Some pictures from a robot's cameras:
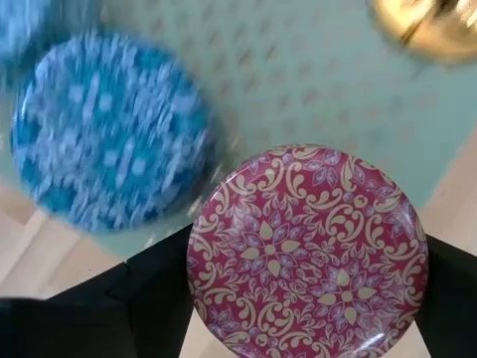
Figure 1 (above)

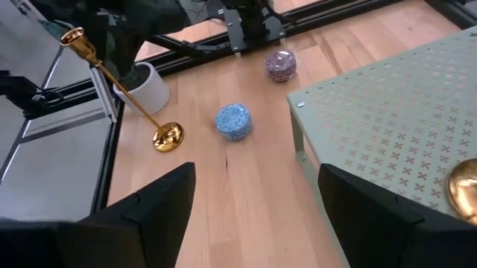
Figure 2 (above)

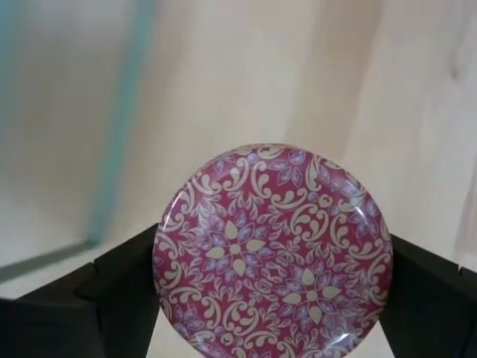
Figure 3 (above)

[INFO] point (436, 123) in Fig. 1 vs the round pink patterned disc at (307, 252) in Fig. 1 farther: Point (436, 123) in Fig. 1
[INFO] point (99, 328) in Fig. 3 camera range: 6 centimetres
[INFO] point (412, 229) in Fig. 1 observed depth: 8 centimetres
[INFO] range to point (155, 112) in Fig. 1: 10 centimetres
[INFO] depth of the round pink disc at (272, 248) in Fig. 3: 8 centimetres
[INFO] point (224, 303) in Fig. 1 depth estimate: 8 centimetres
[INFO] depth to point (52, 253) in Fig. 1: 29 centimetres
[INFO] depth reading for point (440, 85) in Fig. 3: 24 centimetres
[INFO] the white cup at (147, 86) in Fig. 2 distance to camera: 49 centimetres
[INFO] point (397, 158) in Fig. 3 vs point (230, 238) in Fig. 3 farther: Point (397, 158) in Fig. 3
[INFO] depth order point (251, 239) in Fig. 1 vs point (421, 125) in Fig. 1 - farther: Point (421, 125) in Fig. 1
